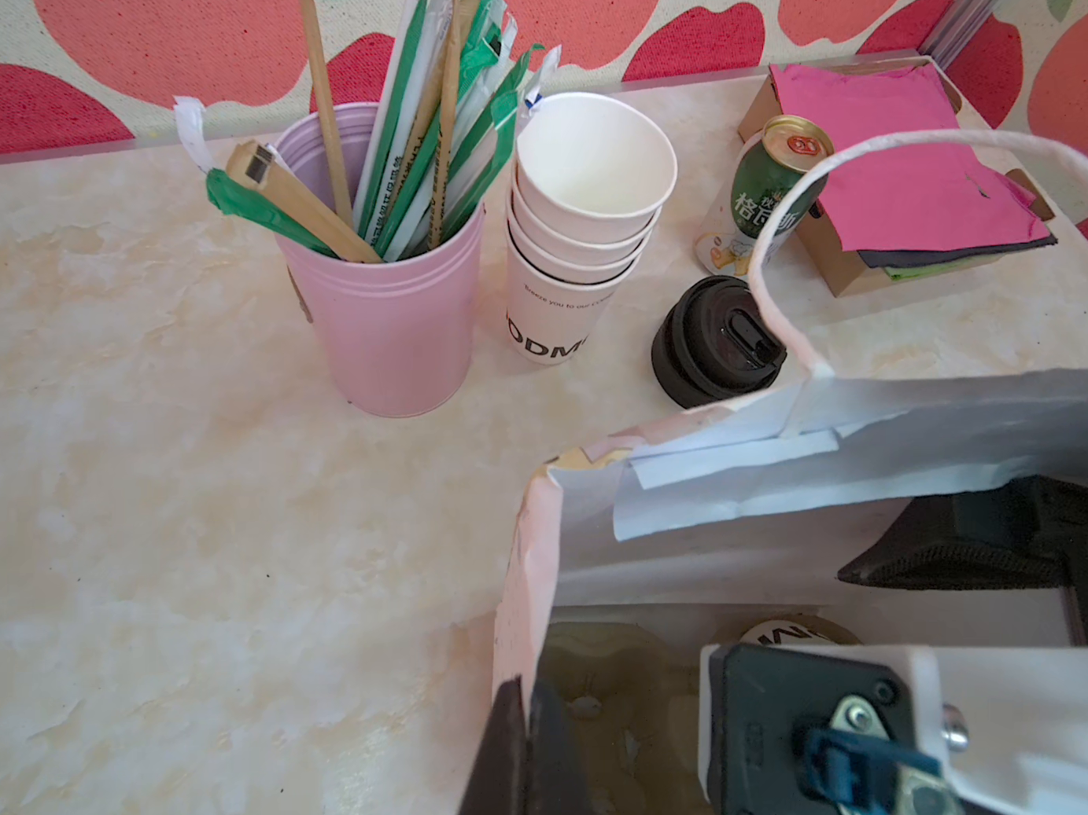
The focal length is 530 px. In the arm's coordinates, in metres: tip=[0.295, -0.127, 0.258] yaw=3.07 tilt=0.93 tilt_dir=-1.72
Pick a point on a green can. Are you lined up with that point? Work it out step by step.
Green can: pixel (795, 144)
Where the gripper would land if lowered vertically: (474, 693)
Gap right in the picture ≈ 0.216 m
Gap up in the picture ≈ 0.328 m
Picture right, in the arm's axes = (cos(yaw), sin(yaw)) = (cos(3.07), sin(3.07)) = (-0.997, 0.072)
Picture up, in the arm's axes = (-sin(yaw), cos(yaw)) = (-0.072, -0.997)
Move = gap right * picture right + gap up * picture up = 0.216 * (-0.997, 0.072) + 0.328 * (-0.072, -0.997) = (-0.239, -0.311) m
Goal = tip + move = (0.295, -0.127) + (-0.239, -0.311) = (0.056, -0.438) m
Length of the move = sqrt((-0.239)^2 + (-0.311)^2) = 0.392 m
Lined up (within 0.02 m)? 0.392 >= 0.02, so no
